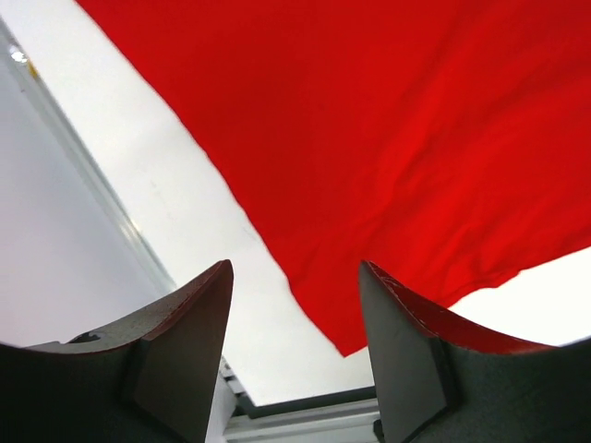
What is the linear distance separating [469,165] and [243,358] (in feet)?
1.07

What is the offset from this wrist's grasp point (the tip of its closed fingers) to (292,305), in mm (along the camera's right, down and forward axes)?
(-4, 67, 238)

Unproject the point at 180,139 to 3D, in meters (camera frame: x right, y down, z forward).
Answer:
(-0.110, -0.082, 0.339)

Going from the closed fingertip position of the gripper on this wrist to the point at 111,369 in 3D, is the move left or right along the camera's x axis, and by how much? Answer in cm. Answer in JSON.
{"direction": "left", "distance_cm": 2.7}

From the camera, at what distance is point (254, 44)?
291 millimetres

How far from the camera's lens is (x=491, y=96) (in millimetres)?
268

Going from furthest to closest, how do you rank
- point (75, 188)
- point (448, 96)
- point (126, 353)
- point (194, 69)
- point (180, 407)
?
point (75, 188), point (194, 69), point (448, 96), point (180, 407), point (126, 353)

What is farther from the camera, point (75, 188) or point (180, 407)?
point (75, 188)

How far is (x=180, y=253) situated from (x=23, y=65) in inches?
9.43

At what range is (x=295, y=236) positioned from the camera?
352mm

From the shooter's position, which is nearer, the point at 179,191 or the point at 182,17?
the point at 182,17

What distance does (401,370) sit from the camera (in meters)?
0.09

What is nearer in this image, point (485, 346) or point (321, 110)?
point (485, 346)

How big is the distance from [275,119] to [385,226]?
135 millimetres

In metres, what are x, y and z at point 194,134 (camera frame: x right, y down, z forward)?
(-0.095, -0.086, 0.334)

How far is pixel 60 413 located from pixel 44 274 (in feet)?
1.23

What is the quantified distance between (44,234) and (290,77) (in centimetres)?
29.2

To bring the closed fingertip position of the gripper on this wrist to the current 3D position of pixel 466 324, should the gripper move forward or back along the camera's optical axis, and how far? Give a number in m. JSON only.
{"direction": "back", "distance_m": 0.066}

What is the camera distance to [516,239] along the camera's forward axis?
0.30 meters

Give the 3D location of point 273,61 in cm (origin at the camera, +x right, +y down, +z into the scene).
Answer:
(-1.9, -13.4, 29.2)

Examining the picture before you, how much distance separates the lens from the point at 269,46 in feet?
0.95

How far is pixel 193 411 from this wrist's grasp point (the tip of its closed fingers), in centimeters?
6.7

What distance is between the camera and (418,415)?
7.7 centimetres

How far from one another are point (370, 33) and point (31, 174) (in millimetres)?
357

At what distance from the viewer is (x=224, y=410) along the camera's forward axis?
0.52 m

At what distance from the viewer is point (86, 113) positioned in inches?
13.78

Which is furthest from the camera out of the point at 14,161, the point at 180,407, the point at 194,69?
the point at 14,161
